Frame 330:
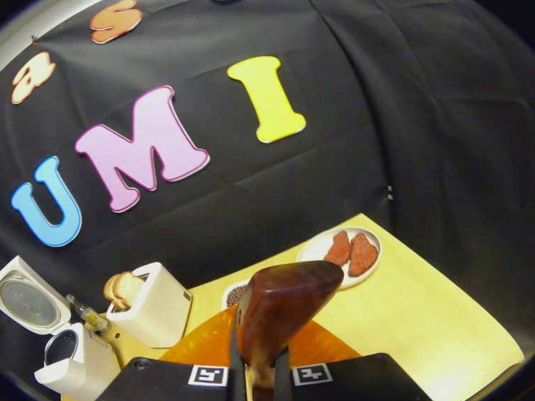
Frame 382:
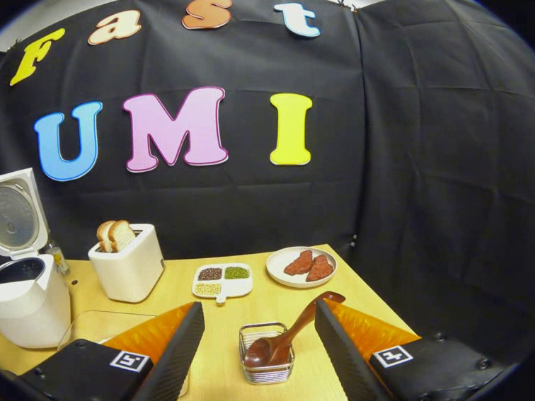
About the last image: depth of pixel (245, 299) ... 493 millimeters
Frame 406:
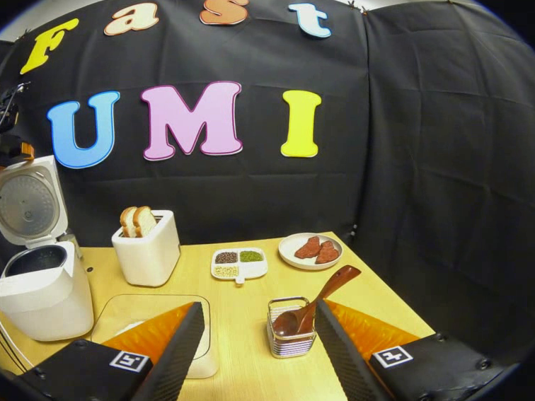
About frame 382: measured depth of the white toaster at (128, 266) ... 436 millimeters
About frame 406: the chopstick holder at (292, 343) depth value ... 301 millimeters
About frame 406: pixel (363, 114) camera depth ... 944 millimeters
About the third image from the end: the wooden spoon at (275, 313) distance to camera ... 61 millimeters
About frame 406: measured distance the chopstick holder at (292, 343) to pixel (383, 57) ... 1348 millimeters
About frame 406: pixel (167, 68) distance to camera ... 632 millimeters
